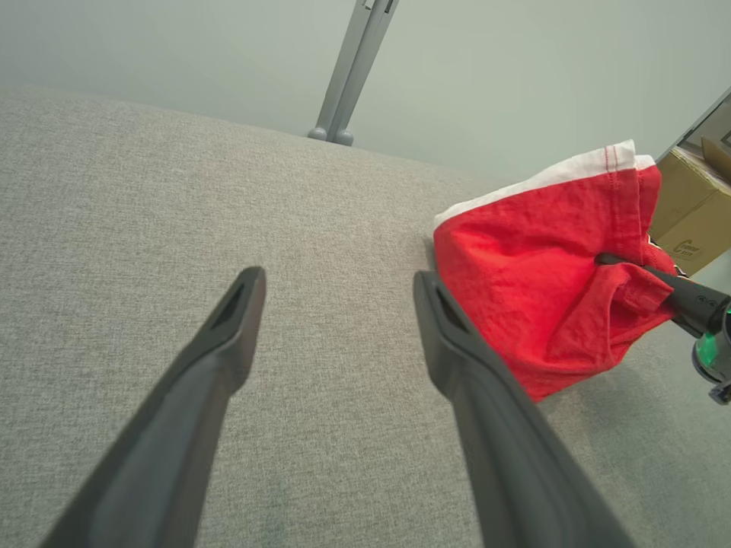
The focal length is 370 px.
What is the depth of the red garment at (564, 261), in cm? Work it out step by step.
Physical span ≈ 13.8 cm
Opposite edges: (531, 179), (608, 368)
Span in pixels = √((608 − 531)² + (368 − 179)²) = 204 px
Distance from the camera = focal length × physical span ÷ span in pixels = 370 × 13.8 ÷ 204 = 25.0 cm
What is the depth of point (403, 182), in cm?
40.2
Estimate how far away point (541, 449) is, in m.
0.062
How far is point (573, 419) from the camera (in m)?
0.260
